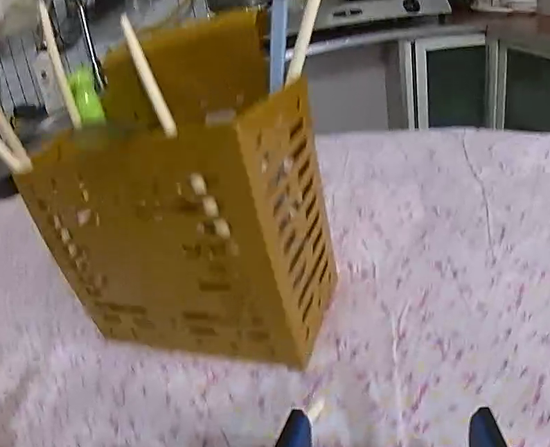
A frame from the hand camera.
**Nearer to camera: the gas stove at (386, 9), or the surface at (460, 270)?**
The surface at (460, 270) is closest.

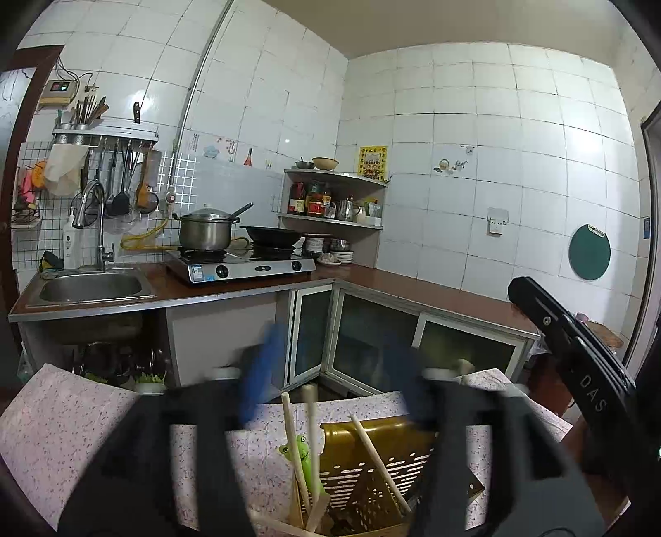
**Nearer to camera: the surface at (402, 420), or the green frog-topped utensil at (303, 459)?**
The green frog-topped utensil at (303, 459) is closest.

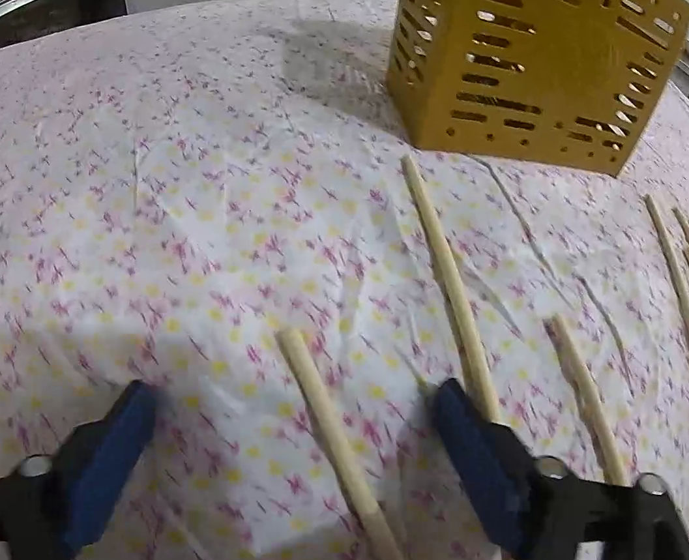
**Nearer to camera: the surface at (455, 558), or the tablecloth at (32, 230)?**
The surface at (455, 558) is closest.

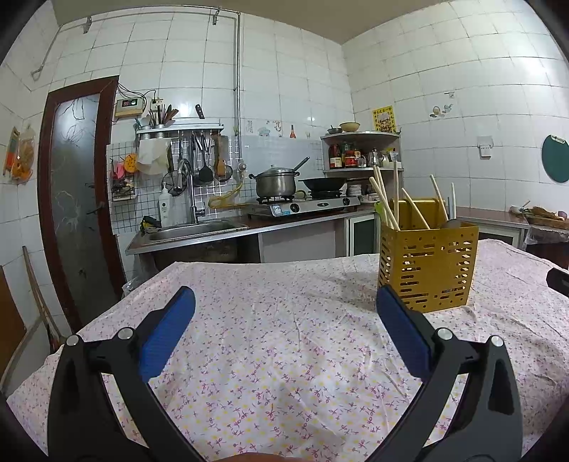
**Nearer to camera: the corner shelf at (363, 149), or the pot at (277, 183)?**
The pot is closest.

